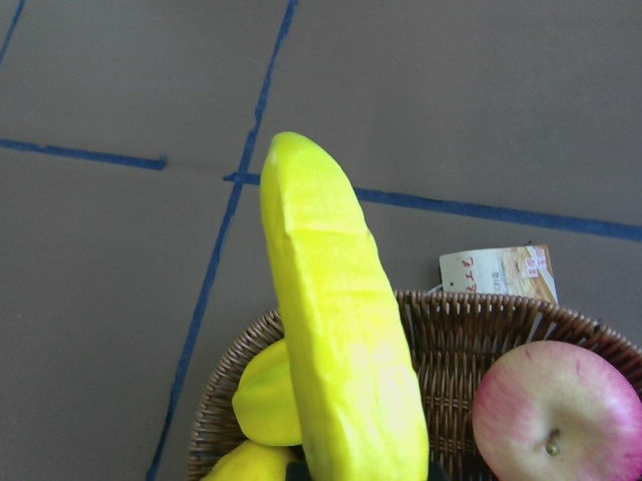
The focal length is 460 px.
**Question:** How far back from the lens is the point at (x=142, y=93)? Report lengths in inches. Leave out the unit.
**Answer:** 19.2

**Question:** Which one is deeper in the image, the point at (x=98, y=44) or the point at (x=193, y=122)?
**Answer:** point at (x=98, y=44)

**Question:** how far between the point at (x=98, y=44) and the point at (x=403, y=343)
Report lengths in inches. Leave out the unit.
**Answer:** 21.5

**Question:** What's the length of the vector from the point at (x=142, y=93) to the point at (x=576, y=404)? Report lengths in inches. Leave out the unit.
**Answer:** 18.5

**Question:** depth of the point at (x=583, y=238)
Report lengths in inches. Leave out the unit.
**Answer:** 12.3

